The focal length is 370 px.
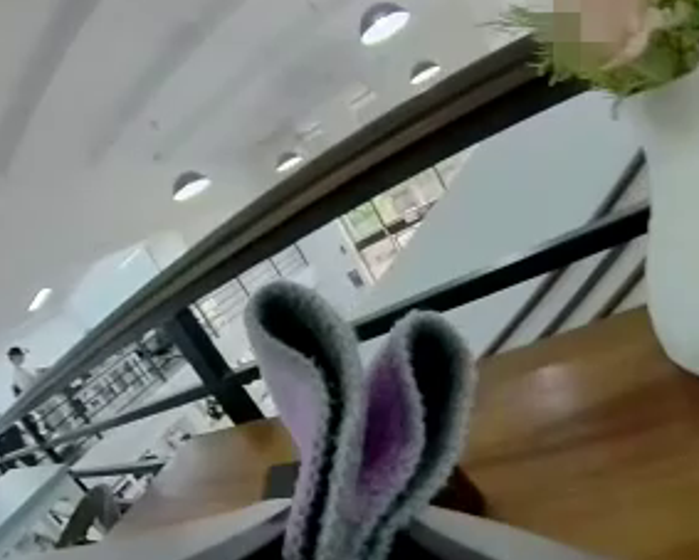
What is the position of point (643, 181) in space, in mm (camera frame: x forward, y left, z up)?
(1545, -1413, 511)

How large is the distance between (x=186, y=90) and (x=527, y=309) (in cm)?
536.4

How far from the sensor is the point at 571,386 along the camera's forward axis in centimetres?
31.2

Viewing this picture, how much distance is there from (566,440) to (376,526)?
0.851 feet

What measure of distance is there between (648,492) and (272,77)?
6126 mm

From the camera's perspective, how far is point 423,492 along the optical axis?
0.265 ft

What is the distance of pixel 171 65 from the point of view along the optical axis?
4388 mm

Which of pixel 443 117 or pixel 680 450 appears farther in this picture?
pixel 443 117

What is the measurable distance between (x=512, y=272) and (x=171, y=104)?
5.96m

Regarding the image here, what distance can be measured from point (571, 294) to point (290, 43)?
5038 millimetres

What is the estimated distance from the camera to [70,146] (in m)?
4.71

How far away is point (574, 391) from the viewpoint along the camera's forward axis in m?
0.30

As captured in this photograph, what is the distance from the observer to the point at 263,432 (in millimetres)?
559

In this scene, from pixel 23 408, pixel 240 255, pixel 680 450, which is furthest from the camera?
pixel 23 408

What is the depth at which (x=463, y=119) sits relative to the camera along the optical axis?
438 millimetres

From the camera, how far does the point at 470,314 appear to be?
191.1 centimetres

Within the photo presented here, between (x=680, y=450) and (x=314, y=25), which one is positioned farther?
(x=314, y=25)

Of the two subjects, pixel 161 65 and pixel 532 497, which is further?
pixel 161 65

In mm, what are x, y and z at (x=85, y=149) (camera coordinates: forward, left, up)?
(4958, 3991, 2085)

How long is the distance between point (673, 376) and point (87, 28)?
5.04 m

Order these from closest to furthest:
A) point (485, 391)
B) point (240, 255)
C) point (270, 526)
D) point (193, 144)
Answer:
point (270, 526), point (485, 391), point (240, 255), point (193, 144)

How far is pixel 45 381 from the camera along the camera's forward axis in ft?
3.50

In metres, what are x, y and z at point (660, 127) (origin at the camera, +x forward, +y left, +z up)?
(0.193, -0.195, 0.102)
